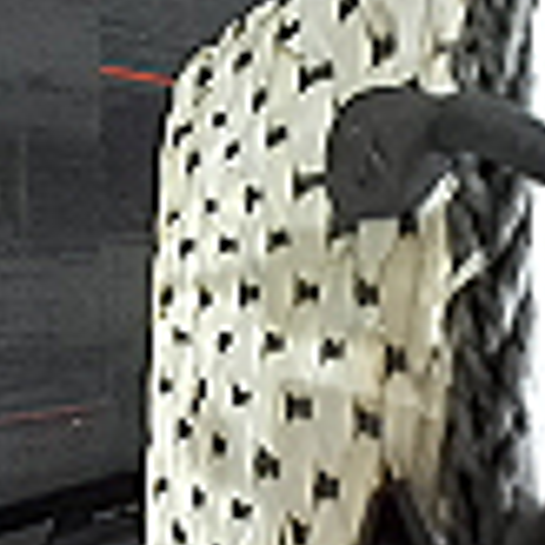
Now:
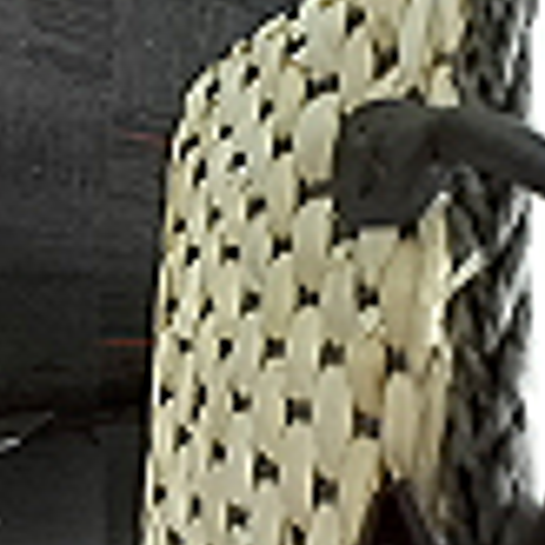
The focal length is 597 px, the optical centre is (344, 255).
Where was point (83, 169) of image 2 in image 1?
[63, 125]
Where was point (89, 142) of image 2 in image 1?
[68, 89]
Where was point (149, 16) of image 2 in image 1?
out of view
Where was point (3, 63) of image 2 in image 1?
out of view
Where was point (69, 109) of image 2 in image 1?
[40, 47]
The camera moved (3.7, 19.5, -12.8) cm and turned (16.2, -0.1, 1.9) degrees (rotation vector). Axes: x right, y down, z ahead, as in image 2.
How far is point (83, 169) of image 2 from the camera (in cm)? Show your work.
In image 1: (63, 125)
Lens distortion: small
With the camera's turn undone = (63, 125) rotated by (-16.2, 0.1, -1.9) degrees = (68, 305)
Disparity in y = 305 − 169 = 136 px
Pixels from centre = 305 − 255 = 50 px
Depth = (focal length × move down − pixels from centre × move ahead) / disparity = (597 × 19.5 − 50 × (-12.8)) / 136 = (11641.5 − (-640)) / 136 = 12281.5 / 136 = 90.3 cm
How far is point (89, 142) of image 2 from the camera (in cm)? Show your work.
In image 1: (68, 89)
Lens distortion: small
With the camera's turn undone = (68, 89) rotated by (-16.2, 0.1, -1.9) degrees = (76, 271)
Disparity in y = 271 − 142 = 129 px
Pixels from centre = 271 − 255 = 16 px
Depth = (focal length × move down − pixels from centre × move ahead) / disparity = (597 × 19.5 − 16 × (-12.8)) / 129 = (11641.5 − (-204.8)) / 129 = 11846.3 / 129 = 91.8 cm
